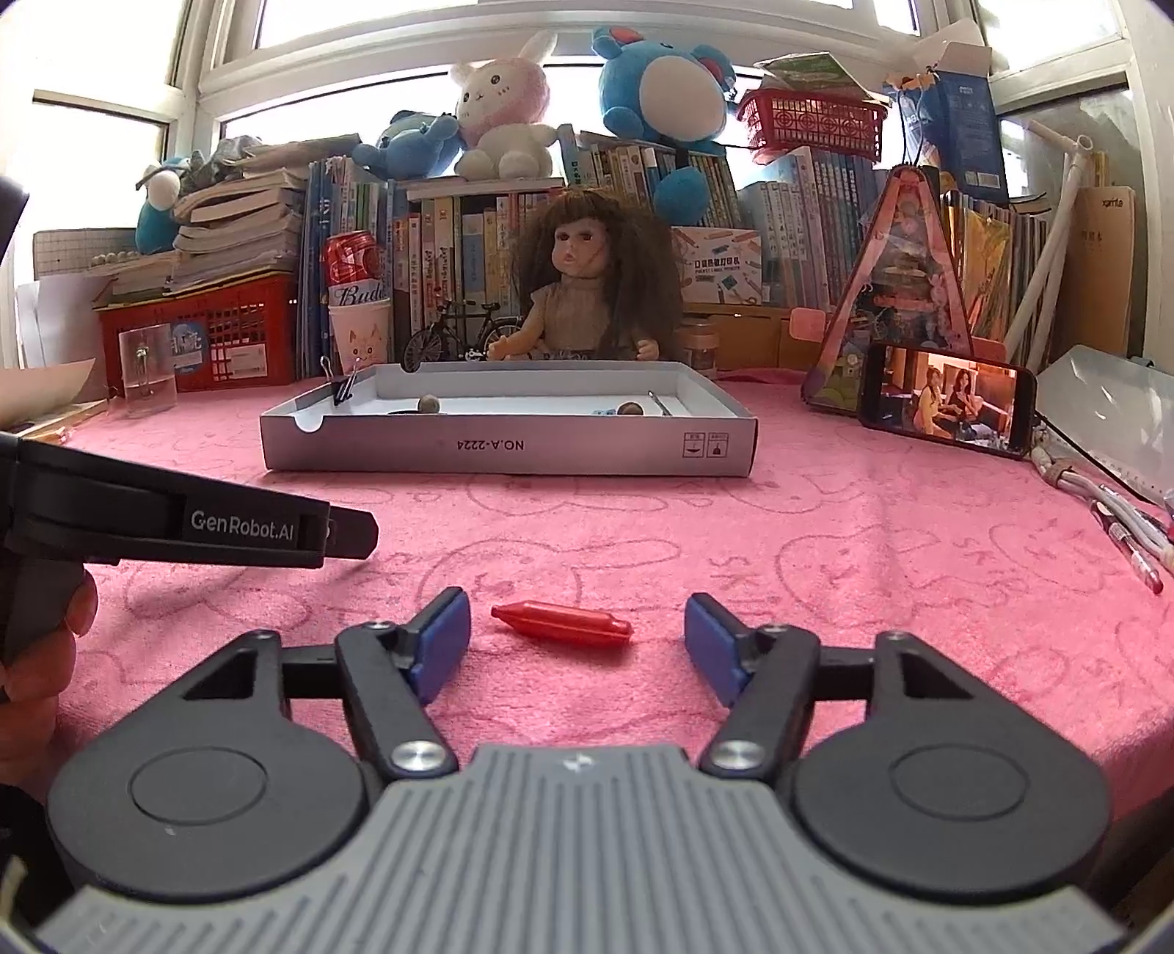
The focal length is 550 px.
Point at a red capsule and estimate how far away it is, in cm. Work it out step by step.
Pixel: (562, 624)
Opposite edges: (491, 615), (631, 634)
Size in the image = sqrt((631 - 491)^2 + (634 - 615)^2) = 141 px
True size ≈ 4.5 cm
Depth = focal length * true size / size in the image = 550 * 4.5 / 141 = 17.6 cm
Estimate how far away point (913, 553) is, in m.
0.22
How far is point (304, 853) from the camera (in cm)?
3.7
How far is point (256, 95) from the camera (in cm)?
71.4
